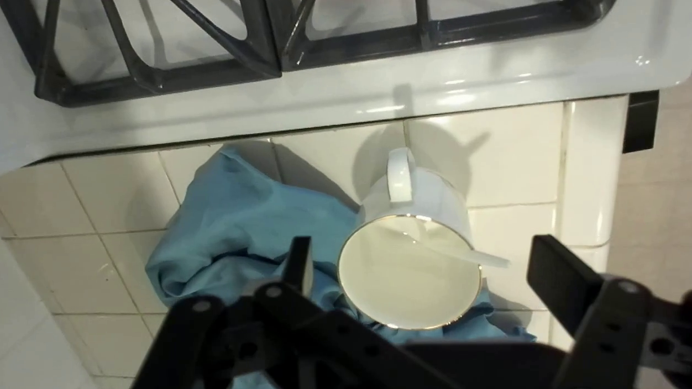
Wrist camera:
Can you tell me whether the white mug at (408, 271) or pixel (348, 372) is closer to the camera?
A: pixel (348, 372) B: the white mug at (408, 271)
A
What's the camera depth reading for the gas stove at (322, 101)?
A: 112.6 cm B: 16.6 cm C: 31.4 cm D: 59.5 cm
C
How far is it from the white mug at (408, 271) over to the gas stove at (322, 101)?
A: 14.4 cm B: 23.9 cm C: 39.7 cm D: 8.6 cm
A
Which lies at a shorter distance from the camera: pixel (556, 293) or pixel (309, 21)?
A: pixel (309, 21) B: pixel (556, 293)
B
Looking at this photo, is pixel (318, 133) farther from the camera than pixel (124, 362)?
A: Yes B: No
B
